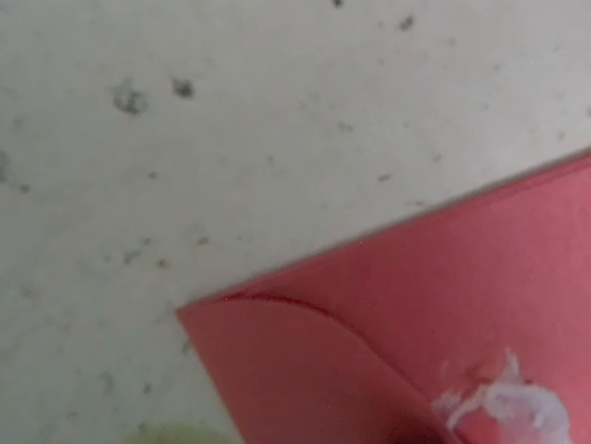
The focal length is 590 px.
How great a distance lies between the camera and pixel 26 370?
93 millimetres

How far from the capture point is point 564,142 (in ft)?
0.250

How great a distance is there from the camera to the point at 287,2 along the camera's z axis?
0.231 ft

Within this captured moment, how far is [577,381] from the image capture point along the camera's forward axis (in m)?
0.092

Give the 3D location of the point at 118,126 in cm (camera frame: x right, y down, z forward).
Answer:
(-2.1, -1.1, 7.8)

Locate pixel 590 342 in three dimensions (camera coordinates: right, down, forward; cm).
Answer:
(4.7, 1.8, 8.9)

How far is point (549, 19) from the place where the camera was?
69mm

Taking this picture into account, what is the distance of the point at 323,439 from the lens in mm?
96

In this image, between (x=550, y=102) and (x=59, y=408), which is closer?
(x=550, y=102)

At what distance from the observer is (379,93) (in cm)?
7.4

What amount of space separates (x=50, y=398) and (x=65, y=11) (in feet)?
0.167

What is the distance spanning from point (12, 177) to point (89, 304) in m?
0.019

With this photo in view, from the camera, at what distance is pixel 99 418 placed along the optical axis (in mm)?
97

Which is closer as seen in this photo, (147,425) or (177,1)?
(177,1)

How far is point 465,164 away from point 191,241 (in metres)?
0.038

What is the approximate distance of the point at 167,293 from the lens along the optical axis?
88mm

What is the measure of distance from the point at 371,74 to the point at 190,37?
0.022 metres

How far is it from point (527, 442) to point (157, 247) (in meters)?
0.065

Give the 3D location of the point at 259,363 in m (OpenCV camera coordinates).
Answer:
(-0.004, 0.018, 0.091)
